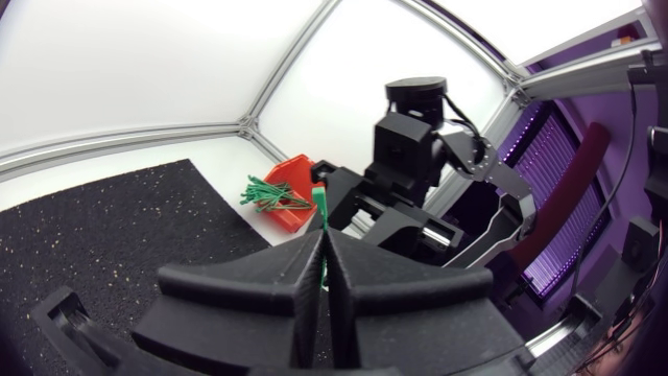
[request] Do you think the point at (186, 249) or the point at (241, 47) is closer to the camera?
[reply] Looks like the point at (186, 249).
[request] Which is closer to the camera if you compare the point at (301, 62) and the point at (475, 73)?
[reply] Closer: the point at (475, 73)
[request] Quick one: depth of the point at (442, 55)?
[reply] Somewhere near 65.2 cm.
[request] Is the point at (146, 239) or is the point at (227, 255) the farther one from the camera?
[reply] It's the point at (227, 255).
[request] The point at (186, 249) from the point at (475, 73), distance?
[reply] Around 92.3 cm, point to point.
